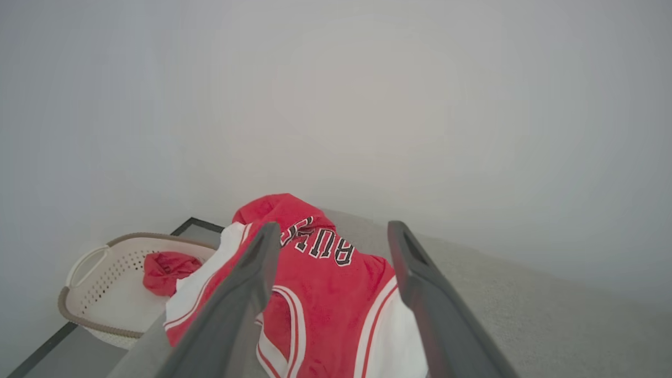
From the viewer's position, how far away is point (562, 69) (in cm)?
42.0

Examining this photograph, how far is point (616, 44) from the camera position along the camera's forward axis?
38.4 centimetres

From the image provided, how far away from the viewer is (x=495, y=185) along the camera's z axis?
1.754 feet

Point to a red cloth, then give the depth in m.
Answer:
(169, 269), 0.636 m

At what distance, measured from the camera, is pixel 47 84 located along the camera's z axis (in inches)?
18.61

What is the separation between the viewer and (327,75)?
530 millimetres

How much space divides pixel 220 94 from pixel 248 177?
208 millimetres

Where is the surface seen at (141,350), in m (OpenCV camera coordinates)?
(-0.212, 0.176, 0.277)

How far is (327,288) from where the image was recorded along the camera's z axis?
1.022 ft

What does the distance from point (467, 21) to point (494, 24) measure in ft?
0.13

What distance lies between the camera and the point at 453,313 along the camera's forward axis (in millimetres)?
65

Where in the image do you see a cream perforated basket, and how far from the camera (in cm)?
(95, 269), 60.1 cm

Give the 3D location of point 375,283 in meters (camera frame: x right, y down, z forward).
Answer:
(0.050, 0.118, 0.330)

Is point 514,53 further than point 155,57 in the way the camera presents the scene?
No

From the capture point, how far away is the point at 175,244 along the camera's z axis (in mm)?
686

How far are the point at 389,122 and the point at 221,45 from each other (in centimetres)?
38.0

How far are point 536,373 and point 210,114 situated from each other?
0.75m

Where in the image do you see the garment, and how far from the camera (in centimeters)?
(327, 292), 30.8 centimeters

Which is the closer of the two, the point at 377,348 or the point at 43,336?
the point at 377,348

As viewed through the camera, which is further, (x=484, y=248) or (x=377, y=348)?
(x=484, y=248)
